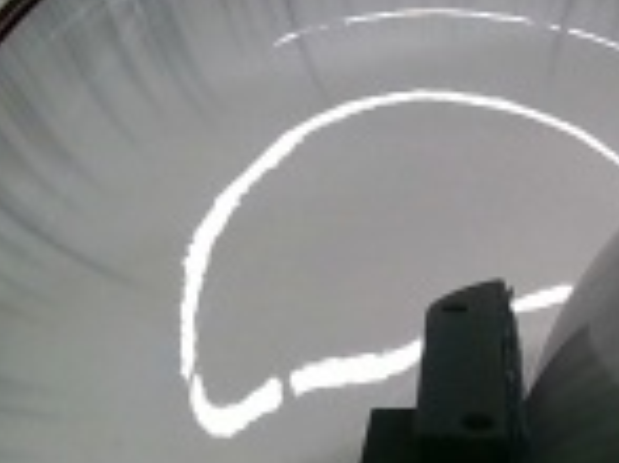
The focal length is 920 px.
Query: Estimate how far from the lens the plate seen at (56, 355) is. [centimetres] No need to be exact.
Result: 12 cm
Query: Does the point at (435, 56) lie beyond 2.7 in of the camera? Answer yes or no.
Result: Yes
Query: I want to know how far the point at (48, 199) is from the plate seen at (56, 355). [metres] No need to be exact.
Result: 0.02 m
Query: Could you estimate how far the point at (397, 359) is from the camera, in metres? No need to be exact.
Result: 0.14 m
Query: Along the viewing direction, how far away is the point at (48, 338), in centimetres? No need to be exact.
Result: 12 cm
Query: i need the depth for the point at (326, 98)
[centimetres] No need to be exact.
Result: 15 cm
